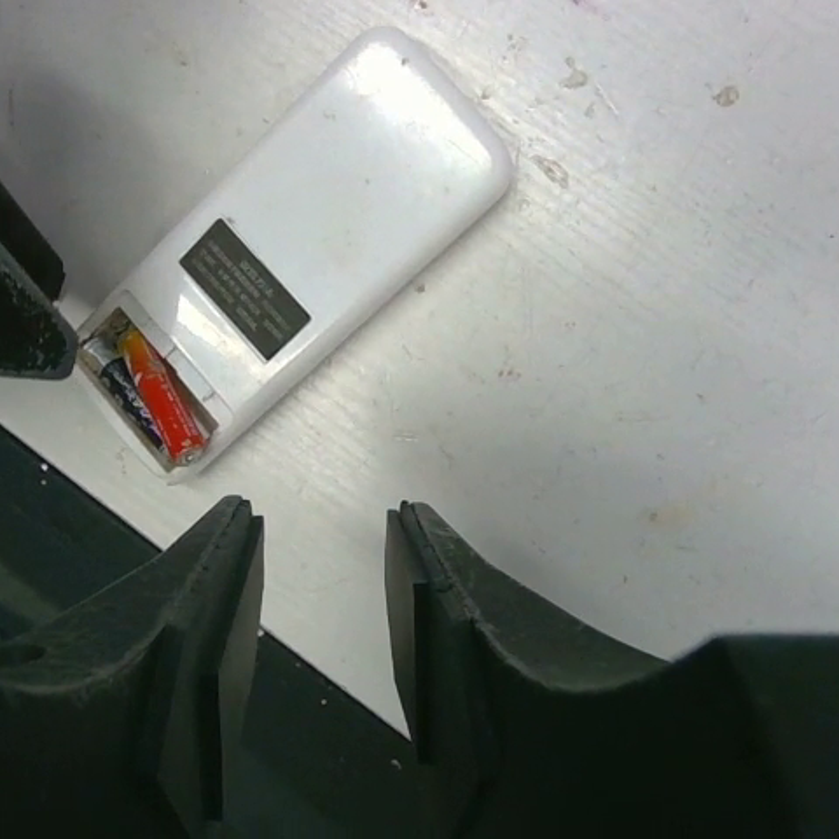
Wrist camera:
Imagine sliding the small black label at 231,275 to where the dark battery at 104,359 is: how far left/right, up/down and forward/back does it go, by the camera's axes?
(A) 3.9 cm to the right, 2.1 cm down, 1.6 cm forward
(B) 3.9 cm to the right, 2.1 cm up, 1.6 cm forward
(C) 3.9 cm to the left, 2.1 cm down, 1.6 cm forward
(D) 3.9 cm to the left, 2.1 cm up, 1.6 cm forward
C
Is the orange battery at 180,432 placed to the left of the hand?
(A) No
(B) Yes
B
Toward the small black label at 231,275, does the orange battery at 180,432 need to move up or down in the image?
(A) up
(B) down
A
